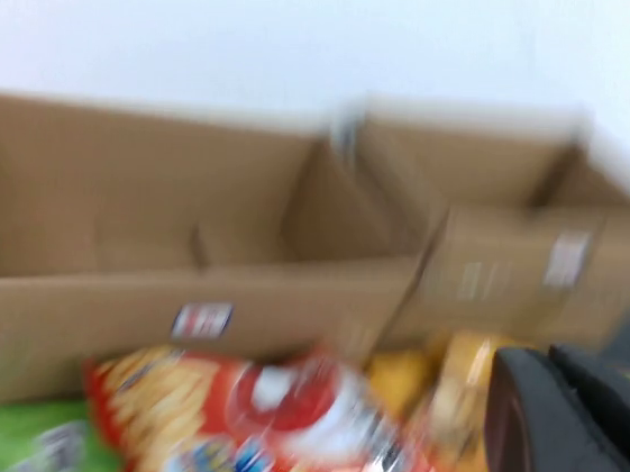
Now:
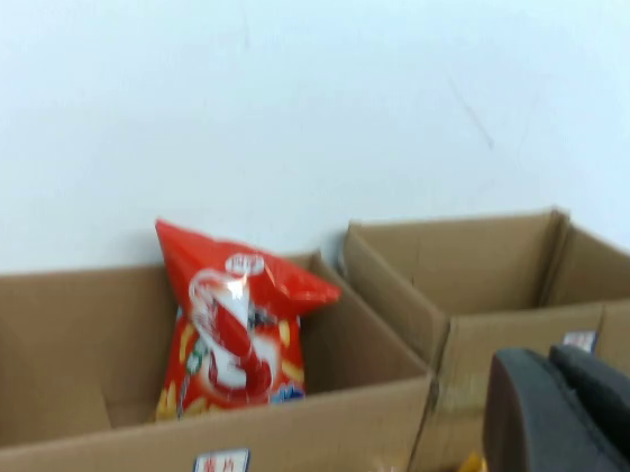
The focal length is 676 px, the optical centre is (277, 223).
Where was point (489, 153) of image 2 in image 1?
[527, 34]
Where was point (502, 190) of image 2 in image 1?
[531, 75]
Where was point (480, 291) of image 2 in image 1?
[484, 176]
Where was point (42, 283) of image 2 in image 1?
[42, 109]
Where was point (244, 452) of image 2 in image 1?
[228, 305]
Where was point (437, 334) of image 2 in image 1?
[434, 220]
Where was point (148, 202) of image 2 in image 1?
[160, 38]
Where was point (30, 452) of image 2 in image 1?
[20, 285]
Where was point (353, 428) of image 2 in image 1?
[335, 299]
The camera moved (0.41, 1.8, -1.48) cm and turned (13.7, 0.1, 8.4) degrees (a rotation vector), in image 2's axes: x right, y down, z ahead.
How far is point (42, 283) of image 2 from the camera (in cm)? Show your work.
Match in image 1: (42, 109)
Lens distortion: small
Without the rotation = (42, 109) rotated by (-13.7, -0.1, -8.4) degrees = (40, 307)
Parallax in y = 307 - 283 = 24 px
Pixels from centre = 307 - 223 = 84 px
Depth = (focal length * move down - pixels from centre * move ahead) / parallax = (676 * 1.8 - 84 * (-1.48)) / 24 = (1216.8 - (-124.32)) / 24 = 1341.12 / 24 = 55.9 cm
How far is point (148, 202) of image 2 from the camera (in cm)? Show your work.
Match in image 1: (160, 38)
Lens distortion: small
Without the rotation = (160, 38) rotated by (-13.7, -0.1, -8.4) degrees = (149, 222)
Parallax in y = 222 - 202 = 20 px
Pixels from centre = 222 - 223 = -1 px
Depth = (focal length * move down - pixels from centre * move ahead) / parallax = (676 * 1.8 - (-1) * (-1.48)) / 20 = (1216.8 - 1.48) / 20 = 1215.32 / 20 = 60.8 cm
